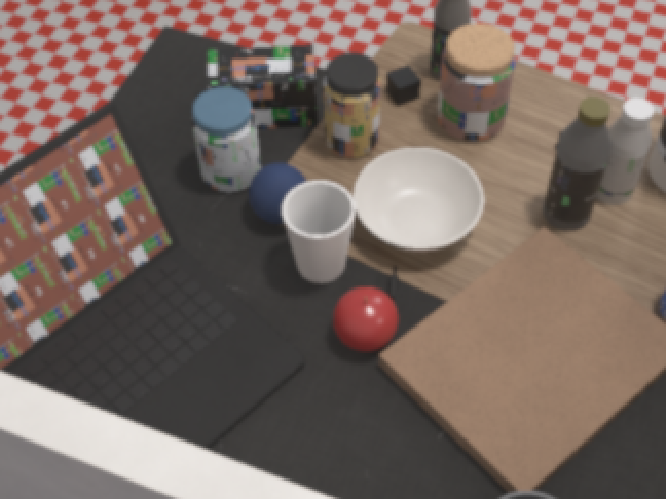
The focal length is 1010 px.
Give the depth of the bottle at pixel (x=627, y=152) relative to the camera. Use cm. 105.5
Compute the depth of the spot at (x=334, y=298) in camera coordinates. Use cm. 106.1
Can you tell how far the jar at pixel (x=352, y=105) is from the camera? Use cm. 109.6
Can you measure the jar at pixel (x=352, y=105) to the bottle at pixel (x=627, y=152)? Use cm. 29.7
